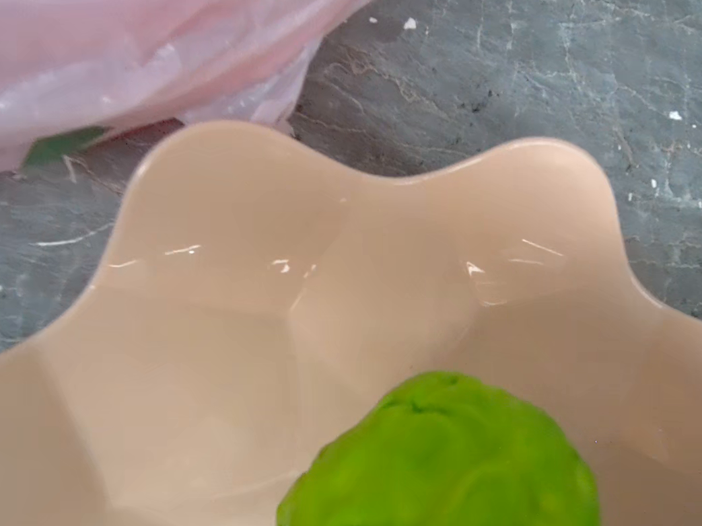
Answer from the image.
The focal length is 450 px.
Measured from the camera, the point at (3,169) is 7.2 inches away.
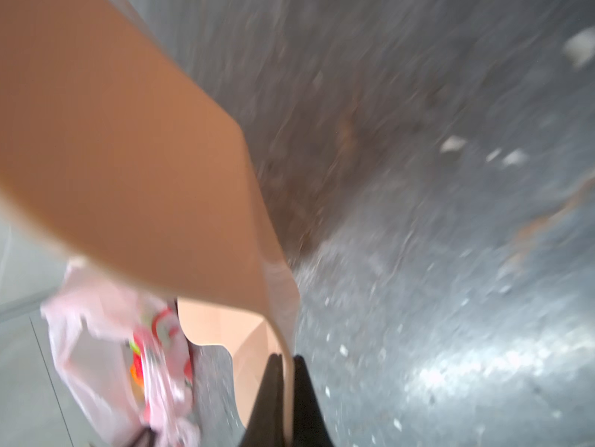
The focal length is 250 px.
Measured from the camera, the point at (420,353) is 6.3 inches away.
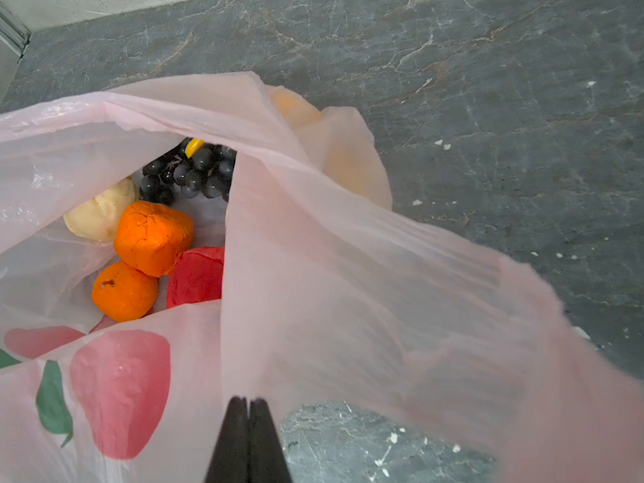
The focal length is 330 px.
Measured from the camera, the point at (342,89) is 13.0 inches away.
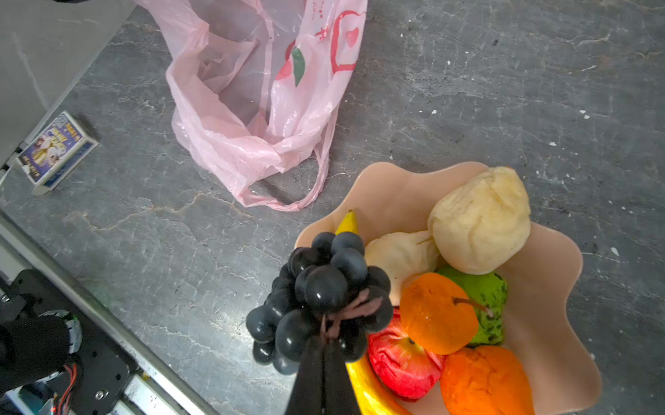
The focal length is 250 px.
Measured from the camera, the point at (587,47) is 12.7 inches away.
